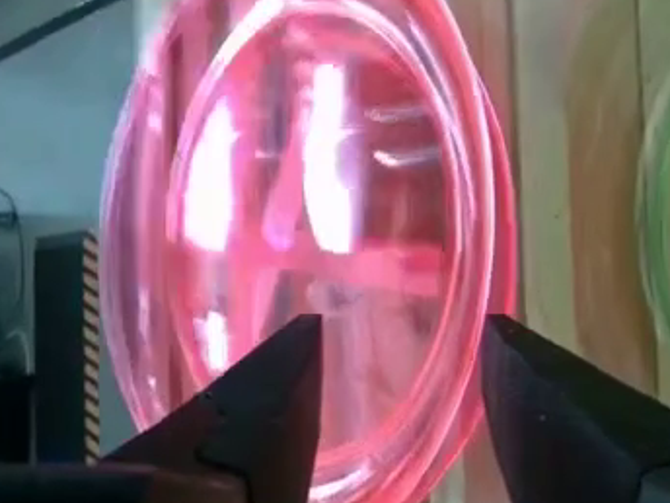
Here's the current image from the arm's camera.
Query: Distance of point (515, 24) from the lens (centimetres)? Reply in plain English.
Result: It's 12.6 cm away.
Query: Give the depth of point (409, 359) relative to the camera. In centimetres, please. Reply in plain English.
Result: Maybe 13.9 cm.
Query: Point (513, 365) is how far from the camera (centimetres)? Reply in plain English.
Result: Approximately 8.8 cm.
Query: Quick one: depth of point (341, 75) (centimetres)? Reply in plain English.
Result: About 15.9 cm from the camera.
